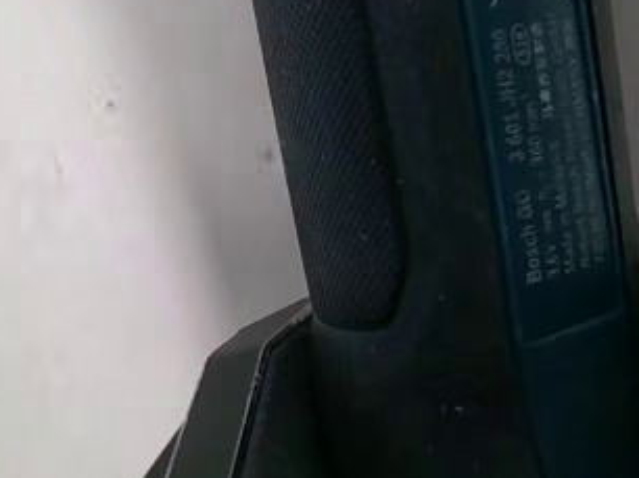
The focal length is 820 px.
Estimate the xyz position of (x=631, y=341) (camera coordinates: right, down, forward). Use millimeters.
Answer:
(29, 10, 73)

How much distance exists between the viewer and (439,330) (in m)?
0.072

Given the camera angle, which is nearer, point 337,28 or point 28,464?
point 337,28

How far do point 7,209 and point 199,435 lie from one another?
6.4 cm

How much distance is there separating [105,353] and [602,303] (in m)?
0.077

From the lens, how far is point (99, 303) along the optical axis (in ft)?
0.399

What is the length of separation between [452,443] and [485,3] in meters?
0.039

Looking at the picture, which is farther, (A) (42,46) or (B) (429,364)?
(A) (42,46)

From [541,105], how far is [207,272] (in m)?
0.059

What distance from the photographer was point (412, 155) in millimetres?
69

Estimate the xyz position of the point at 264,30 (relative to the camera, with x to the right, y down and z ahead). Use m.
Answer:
(-0.005, -0.020, 0.079)

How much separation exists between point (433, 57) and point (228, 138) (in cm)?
4.6

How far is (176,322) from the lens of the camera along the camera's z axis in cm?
11.8

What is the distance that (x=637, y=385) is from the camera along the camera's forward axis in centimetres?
7.4

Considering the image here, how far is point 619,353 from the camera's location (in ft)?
0.238

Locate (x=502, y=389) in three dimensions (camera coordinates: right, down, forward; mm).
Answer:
(16, 13, 71)

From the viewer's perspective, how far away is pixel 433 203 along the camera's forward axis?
6.9 cm

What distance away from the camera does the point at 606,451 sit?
7.3cm

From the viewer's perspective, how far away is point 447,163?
0.068 meters

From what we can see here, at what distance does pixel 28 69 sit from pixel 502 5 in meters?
0.075

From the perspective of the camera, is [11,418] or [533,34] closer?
[533,34]
